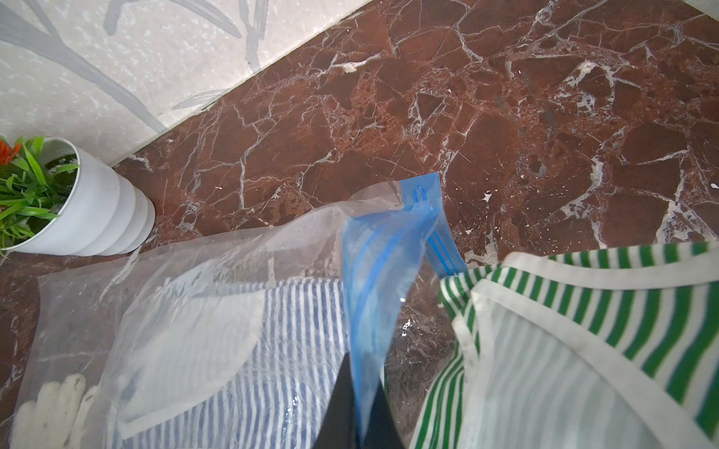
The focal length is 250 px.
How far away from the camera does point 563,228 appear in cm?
29.7

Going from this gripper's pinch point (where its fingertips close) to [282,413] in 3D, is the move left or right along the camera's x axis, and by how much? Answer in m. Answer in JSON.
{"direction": "left", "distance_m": 0.072}

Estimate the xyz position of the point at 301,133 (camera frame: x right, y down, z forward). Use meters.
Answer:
(-0.088, -0.130, 0.393)

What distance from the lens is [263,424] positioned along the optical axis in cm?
24.0

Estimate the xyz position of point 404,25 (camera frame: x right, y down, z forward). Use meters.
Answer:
(0.080, -0.314, 0.429)

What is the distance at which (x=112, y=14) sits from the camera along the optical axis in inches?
12.95

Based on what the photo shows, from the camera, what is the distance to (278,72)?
0.44 metres

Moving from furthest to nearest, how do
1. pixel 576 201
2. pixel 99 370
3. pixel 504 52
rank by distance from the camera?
pixel 504 52, pixel 99 370, pixel 576 201

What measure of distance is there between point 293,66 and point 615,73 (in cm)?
48.2

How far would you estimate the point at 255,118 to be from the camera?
416mm

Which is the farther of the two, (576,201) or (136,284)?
(136,284)

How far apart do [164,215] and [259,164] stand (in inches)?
6.39

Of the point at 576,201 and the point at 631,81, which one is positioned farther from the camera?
the point at 631,81

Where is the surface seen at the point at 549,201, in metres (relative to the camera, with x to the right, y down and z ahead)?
(0.235, -0.025, 0.309)

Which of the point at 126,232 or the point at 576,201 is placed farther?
the point at 126,232

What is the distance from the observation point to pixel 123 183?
33.5 cm

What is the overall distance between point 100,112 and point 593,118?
722 mm

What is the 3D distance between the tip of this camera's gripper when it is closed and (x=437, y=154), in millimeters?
309

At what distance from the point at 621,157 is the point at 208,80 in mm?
627

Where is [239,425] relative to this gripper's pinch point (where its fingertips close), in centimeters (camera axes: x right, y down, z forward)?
(-11.4, 13.2, 14.6)

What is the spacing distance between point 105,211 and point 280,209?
20.4 centimetres

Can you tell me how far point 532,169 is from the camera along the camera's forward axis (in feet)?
1.06

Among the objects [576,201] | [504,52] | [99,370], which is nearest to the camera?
[576,201]

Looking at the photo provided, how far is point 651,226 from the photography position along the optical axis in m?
0.28

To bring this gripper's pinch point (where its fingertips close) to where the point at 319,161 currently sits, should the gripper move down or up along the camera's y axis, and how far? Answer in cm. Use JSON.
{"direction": "up", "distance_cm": 13.6}

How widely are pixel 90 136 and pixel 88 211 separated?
0.22 metres

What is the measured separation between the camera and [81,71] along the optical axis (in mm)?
353
